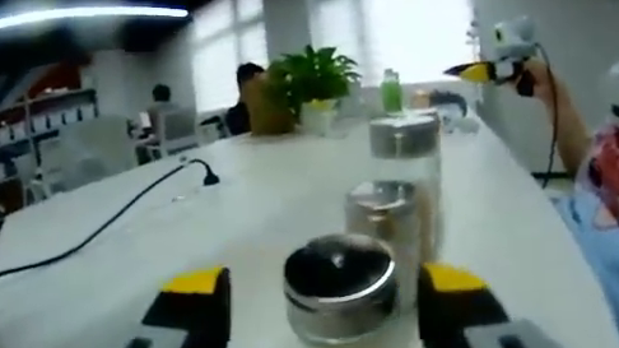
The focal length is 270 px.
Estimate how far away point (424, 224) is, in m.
0.203
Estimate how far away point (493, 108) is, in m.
2.047
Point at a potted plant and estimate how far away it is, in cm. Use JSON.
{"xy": [308, 79], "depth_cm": 100.1}
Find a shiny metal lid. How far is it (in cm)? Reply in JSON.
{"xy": [401, 137], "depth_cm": 19.2}
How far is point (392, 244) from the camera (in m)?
0.141
